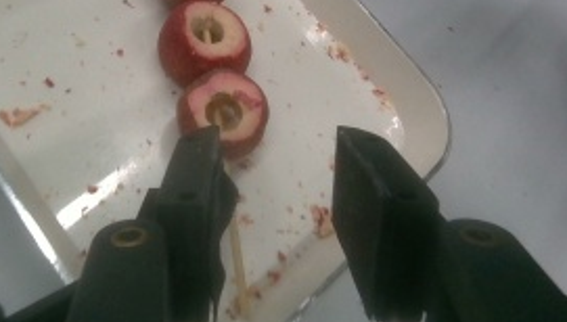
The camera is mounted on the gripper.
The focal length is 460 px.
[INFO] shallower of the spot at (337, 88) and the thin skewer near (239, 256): The thin skewer near (239, 256).
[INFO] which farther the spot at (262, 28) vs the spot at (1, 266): The spot at (262, 28).
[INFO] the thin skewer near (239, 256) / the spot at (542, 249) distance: 137 millimetres.
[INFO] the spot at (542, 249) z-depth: 203 millimetres.
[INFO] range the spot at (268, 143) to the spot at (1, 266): 90 millimetres.
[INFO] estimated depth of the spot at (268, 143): 160 millimetres.
